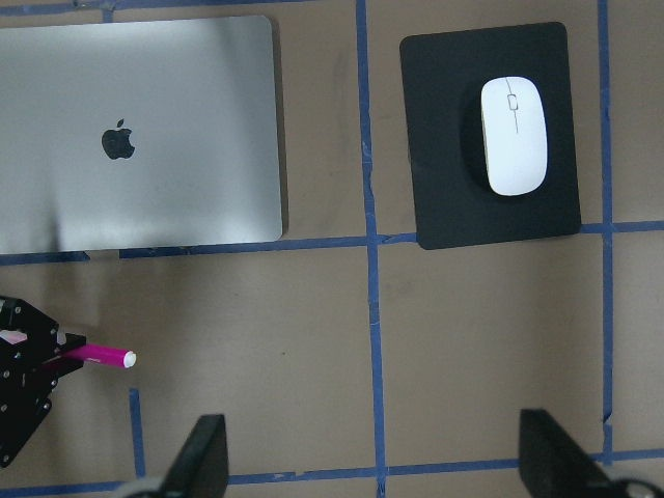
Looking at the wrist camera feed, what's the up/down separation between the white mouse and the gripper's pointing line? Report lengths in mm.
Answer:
153 up
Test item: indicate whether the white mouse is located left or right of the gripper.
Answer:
right
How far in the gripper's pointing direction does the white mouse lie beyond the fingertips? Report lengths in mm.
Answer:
301
